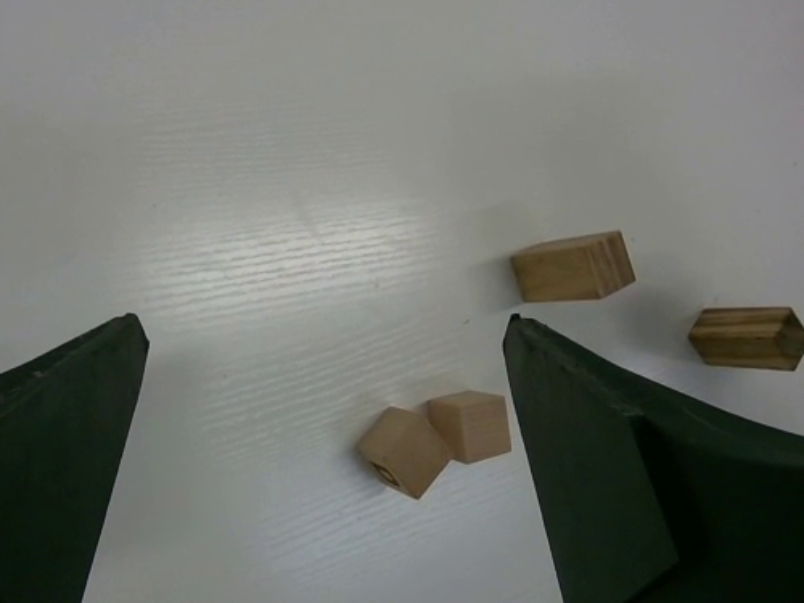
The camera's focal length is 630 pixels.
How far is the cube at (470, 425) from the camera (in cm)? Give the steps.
True size: about 3.4 cm
Opposite edges: (463, 393), (479, 460)
Size in pixels = sqrt((479 - 463)^2 + (460 - 393)^2) = 69 px
Distance = focal length * true size / size in pixels = 630 * 3.4 / 69 = 31.0 cm
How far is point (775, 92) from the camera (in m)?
0.514
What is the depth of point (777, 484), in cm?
5.4
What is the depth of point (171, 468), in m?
0.280
